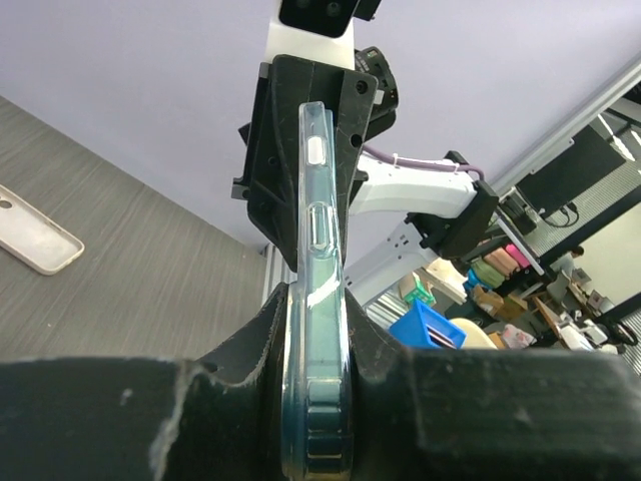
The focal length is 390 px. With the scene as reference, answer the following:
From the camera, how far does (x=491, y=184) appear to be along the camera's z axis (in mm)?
836

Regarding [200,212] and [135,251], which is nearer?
[135,251]

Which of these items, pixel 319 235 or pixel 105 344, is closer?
pixel 319 235

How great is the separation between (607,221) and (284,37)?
16.697 ft

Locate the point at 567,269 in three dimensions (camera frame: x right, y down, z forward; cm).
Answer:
(328.4, 35.2, 520.4)

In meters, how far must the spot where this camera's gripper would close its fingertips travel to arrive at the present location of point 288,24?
0.172

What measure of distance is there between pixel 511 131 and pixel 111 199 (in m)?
0.762

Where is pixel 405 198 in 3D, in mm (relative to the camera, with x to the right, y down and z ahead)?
(92, -48, 434)

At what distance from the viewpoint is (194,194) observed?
2.703 ft

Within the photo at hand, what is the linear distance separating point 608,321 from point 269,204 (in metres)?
4.414

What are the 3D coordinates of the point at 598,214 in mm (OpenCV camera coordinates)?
(3045, -305, 4276)

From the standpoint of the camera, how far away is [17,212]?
1.746 ft

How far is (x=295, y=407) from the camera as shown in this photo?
0.073 m

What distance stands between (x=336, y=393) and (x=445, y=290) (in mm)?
1491

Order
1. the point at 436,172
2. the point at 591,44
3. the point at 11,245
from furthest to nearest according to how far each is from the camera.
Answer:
1. the point at 591,44
2. the point at 11,245
3. the point at 436,172

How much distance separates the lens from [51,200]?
590 millimetres

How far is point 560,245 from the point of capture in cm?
448.9

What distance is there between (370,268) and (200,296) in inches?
11.59

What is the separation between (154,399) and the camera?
0.104 feet

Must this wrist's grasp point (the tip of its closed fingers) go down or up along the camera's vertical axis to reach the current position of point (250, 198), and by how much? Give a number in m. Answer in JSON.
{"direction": "up", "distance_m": 0.046}

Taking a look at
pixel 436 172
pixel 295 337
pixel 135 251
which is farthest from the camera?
pixel 135 251

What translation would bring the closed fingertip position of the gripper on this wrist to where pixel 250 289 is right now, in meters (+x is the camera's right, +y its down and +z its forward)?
(-0.136, 0.073, 0.624)

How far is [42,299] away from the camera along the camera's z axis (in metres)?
0.483

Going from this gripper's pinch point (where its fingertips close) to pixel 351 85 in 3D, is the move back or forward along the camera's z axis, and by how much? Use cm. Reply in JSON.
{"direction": "forward", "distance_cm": 8.0}

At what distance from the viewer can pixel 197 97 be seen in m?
0.722

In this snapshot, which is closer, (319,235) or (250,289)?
(319,235)

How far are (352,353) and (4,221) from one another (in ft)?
1.990
